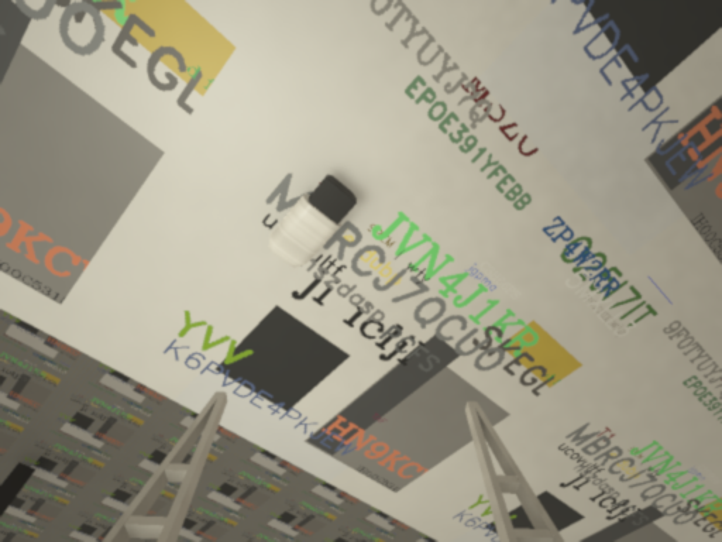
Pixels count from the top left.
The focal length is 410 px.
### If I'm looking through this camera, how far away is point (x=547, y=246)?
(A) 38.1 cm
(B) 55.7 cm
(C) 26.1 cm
C

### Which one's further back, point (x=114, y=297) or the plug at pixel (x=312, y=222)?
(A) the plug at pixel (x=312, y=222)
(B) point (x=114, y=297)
B

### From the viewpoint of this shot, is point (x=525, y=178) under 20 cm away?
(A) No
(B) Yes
A

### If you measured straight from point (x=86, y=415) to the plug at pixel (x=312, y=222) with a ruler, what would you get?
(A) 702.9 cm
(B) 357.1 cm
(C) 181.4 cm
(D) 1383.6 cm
C

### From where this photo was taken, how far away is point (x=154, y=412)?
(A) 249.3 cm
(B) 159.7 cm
B

